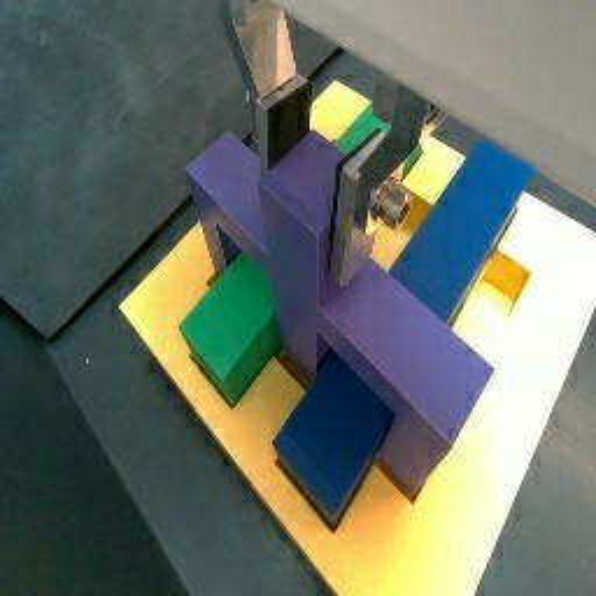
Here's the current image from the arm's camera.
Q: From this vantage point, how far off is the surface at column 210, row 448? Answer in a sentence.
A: The camera is separated from the surface at column 210, row 448 by 0.251 m.
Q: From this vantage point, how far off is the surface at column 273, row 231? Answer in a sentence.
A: The camera is separated from the surface at column 273, row 231 by 0.144 m.
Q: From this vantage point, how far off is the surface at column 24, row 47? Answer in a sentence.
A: The camera is separated from the surface at column 24, row 47 by 0.278 m.
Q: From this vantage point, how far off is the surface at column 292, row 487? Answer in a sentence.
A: The camera is separated from the surface at column 292, row 487 by 0.185 m.
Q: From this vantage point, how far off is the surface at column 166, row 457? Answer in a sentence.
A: The camera is separated from the surface at column 166, row 457 by 0.251 m.
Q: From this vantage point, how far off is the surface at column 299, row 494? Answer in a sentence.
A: The camera is separated from the surface at column 299, row 494 by 0.183 m.
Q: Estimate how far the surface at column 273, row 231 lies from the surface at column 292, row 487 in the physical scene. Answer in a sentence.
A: From the surface at column 292, row 487 to the surface at column 273, row 231 it is 0.101 m.
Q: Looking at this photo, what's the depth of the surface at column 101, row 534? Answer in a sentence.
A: The surface at column 101, row 534 has a depth from the camera of 0.200 m.
